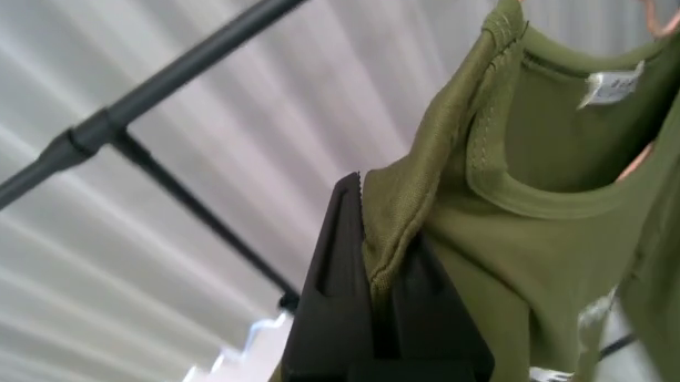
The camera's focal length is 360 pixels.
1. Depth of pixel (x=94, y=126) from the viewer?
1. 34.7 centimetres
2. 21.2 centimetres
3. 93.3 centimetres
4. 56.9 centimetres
1. 34.7 centimetres
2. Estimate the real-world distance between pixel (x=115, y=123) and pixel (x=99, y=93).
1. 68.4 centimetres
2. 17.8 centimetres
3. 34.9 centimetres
1. 68.4 centimetres
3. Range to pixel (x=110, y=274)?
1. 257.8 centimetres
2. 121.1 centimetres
2. 121.1 centimetres
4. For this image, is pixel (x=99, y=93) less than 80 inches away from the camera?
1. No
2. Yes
2. Yes
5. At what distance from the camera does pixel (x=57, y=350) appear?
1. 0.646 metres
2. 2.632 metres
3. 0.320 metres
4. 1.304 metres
4. 1.304 metres
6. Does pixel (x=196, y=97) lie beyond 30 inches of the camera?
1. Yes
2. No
1. Yes
